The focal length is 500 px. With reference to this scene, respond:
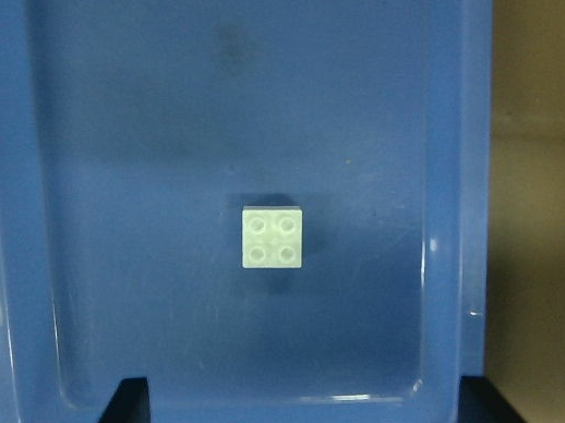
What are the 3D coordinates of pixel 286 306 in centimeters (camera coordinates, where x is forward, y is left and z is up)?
(31.1, -0.2, -5.8)

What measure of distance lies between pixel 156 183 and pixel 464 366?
8.07 inches

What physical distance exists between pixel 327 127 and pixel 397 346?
143 mm

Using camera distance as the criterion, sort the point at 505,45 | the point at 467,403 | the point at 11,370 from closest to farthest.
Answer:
the point at 467,403
the point at 11,370
the point at 505,45

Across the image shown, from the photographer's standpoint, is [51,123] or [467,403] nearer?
[467,403]

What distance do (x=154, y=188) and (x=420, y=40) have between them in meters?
0.178

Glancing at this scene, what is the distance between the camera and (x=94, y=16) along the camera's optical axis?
11.10 inches

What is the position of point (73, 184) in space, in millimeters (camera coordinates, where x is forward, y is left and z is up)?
(293, 123, 16)

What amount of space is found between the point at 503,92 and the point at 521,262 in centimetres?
10.5

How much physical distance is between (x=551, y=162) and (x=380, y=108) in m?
0.110

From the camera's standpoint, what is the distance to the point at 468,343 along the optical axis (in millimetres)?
286

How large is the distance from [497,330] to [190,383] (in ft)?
0.641

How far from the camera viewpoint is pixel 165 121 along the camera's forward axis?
29.2cm

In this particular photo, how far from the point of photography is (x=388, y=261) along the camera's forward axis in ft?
1.017

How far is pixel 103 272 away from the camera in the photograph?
0.303 m

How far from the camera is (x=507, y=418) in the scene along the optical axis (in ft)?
0.405

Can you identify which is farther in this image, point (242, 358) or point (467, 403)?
point (242, 358)

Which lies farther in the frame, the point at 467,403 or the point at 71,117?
the point at 71,117

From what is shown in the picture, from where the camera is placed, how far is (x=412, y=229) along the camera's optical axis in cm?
30.8

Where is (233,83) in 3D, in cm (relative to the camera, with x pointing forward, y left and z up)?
(29.1, 2.8, 7.5)

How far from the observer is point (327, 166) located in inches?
11.79

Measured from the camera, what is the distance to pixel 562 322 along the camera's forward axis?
32.4cm

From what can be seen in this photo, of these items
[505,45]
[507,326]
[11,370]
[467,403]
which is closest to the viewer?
[467,403]
